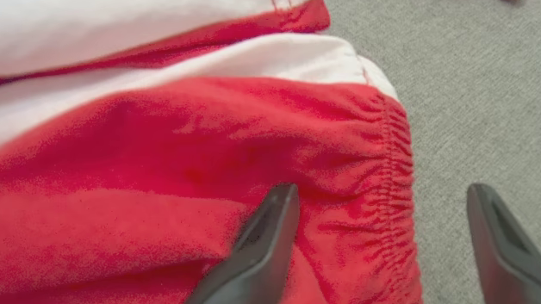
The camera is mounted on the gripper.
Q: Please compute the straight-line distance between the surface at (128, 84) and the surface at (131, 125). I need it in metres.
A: around 0.016 m
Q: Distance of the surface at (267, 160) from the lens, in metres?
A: around 0.103 m
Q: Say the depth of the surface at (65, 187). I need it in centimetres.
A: around 9.6 cm
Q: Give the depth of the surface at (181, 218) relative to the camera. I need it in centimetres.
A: around 9.5 cm
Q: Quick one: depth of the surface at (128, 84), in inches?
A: around 4.3 in
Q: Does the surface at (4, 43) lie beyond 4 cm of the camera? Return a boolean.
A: true
